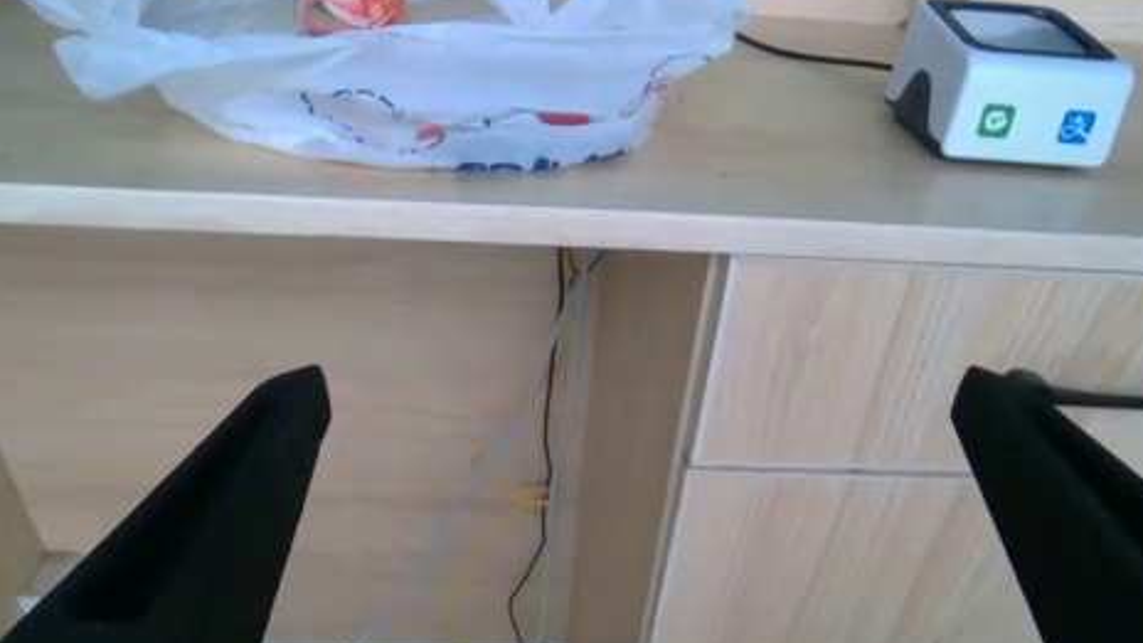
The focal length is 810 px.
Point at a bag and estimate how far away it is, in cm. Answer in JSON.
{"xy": [417, 89], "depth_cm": 36.4}
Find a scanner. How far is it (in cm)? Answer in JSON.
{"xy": [1013, 77], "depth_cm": 42.6}
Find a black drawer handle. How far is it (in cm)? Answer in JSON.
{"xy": [1134, 397], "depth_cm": 42.7}
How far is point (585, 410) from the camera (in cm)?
97.0
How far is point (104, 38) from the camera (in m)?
0.33
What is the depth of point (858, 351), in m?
0.42
